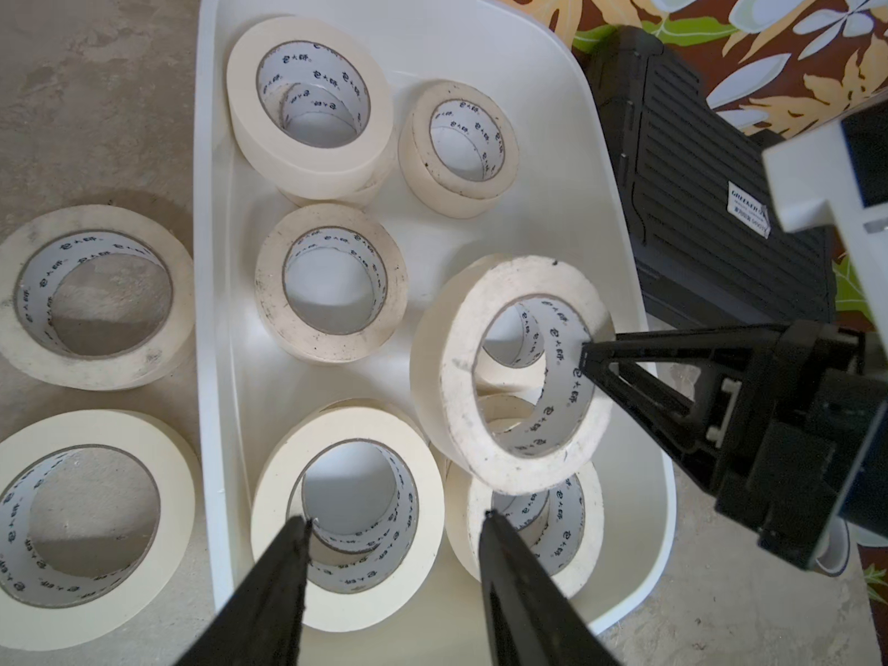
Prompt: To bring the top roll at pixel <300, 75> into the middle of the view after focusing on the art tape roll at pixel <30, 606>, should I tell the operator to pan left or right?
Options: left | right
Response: right

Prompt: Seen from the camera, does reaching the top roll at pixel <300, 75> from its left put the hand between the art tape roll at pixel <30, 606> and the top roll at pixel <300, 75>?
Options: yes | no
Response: yes

